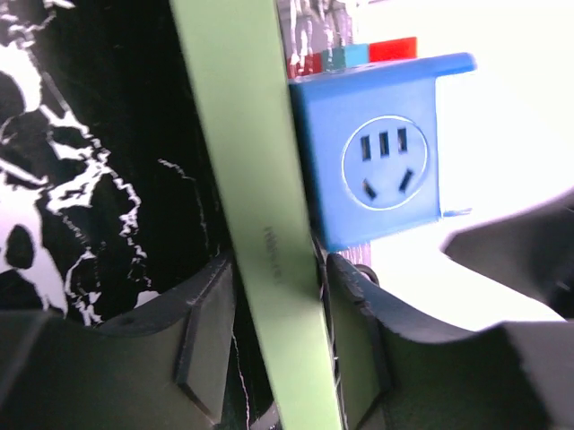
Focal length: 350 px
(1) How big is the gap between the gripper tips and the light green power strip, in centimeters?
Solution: 8.7 centimetres
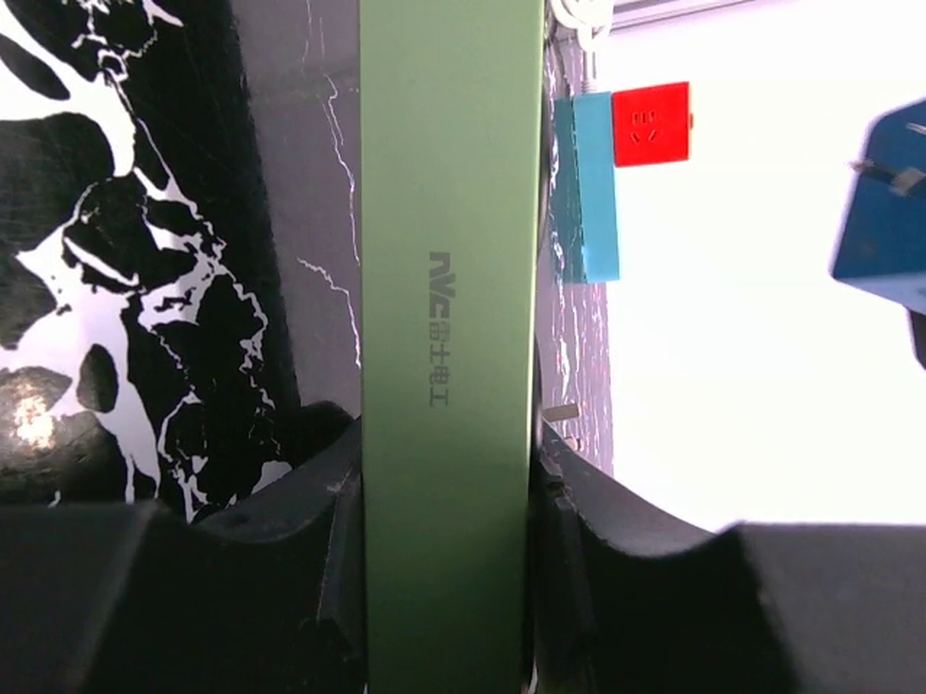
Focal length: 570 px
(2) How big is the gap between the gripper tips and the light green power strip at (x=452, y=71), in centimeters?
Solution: 9.0 centimetres
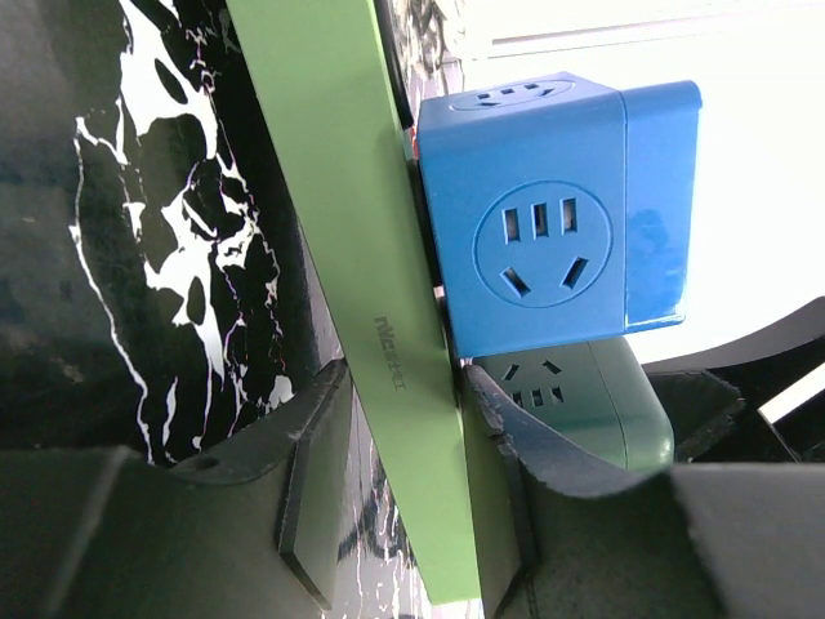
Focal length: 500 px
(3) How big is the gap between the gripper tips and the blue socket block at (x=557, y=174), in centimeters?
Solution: 7.3 centimetres
